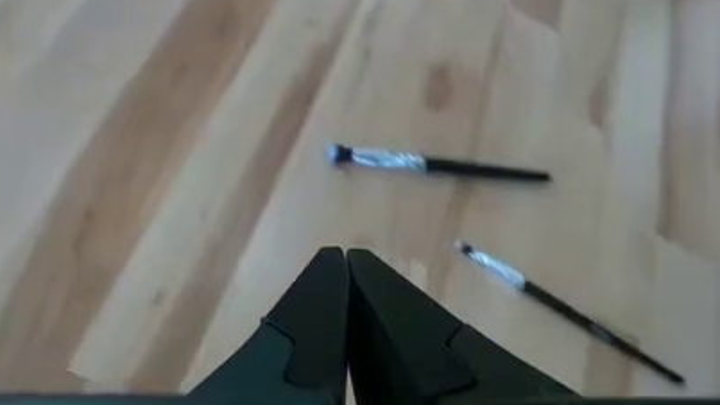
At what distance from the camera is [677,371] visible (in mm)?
343

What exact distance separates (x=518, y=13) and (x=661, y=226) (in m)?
0.169

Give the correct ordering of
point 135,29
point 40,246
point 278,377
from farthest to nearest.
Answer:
point 135,29 → point 40,246 → point 278,377

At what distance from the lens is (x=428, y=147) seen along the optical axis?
0.338 m

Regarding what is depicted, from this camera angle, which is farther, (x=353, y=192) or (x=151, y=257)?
(x=353, y=192)

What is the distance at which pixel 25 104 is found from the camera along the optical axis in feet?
0.847

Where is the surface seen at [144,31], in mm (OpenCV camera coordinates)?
(-115, -91, 296)

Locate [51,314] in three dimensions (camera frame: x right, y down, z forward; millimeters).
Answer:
(-129, 47, 231)

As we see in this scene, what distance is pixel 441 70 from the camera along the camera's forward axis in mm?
364

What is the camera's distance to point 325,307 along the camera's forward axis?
0.080 m

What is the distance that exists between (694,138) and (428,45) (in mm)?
206

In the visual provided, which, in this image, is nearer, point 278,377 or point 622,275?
point 278,377

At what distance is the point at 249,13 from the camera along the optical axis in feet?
1.070

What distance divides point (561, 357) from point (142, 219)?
0.225m

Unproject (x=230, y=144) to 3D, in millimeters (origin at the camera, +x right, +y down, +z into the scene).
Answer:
(-67, -30, 291)

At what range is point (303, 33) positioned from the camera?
0.335 m

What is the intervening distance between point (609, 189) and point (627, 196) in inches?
0.52

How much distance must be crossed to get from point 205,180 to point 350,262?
194 mm

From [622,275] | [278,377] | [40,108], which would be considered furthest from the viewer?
[622,275]

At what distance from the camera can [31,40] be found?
27.0 centimetres

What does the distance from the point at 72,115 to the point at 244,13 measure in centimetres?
11.5

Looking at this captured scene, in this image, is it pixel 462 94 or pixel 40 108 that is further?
pixel 462 94

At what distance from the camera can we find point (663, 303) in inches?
14.13
